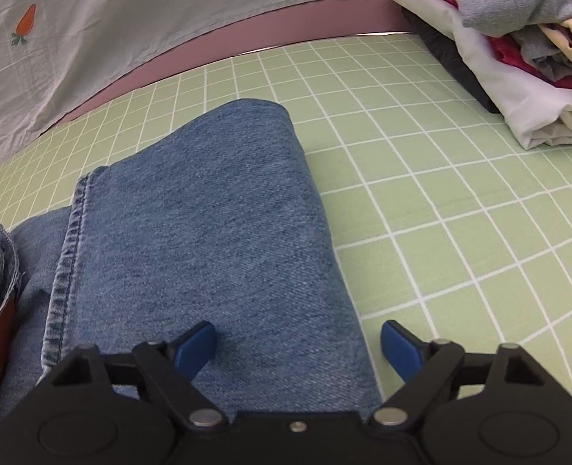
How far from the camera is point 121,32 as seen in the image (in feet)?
1.146

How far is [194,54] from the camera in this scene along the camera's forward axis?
1.313 feet

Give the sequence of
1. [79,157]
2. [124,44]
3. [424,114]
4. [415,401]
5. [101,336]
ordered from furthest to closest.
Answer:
[124,44]
[79,157]
[424,114]
[101,336]
[415,401]

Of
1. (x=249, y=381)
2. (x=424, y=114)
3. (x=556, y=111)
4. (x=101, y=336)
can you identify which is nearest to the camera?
(x=249, y=381)

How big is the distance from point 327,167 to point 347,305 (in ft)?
0.407

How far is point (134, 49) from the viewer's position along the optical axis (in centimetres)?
37.5

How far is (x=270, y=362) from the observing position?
12.5cm

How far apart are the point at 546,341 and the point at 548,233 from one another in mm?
85

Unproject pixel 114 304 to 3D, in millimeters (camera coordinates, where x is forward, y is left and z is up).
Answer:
(164, 103, -41)

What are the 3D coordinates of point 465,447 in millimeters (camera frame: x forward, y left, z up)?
(39, -31, -38)

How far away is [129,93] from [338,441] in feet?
1.616

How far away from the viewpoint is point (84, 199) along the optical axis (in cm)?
21.3

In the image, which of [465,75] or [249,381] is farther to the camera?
[465,75]

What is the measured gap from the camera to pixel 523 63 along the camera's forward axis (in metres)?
0.196

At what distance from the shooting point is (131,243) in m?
0.185

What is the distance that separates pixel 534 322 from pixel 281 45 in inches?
18.18

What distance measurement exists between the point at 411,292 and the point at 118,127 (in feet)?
1.210

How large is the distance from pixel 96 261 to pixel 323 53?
367 millimetres

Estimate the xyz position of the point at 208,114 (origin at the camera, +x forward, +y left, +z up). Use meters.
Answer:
(0.205, 0.055, 0.082)

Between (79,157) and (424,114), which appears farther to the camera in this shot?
(79,157)

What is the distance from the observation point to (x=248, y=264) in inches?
6.03

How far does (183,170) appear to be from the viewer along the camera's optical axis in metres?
0.200

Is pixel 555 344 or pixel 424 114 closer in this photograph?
pixel 555 344
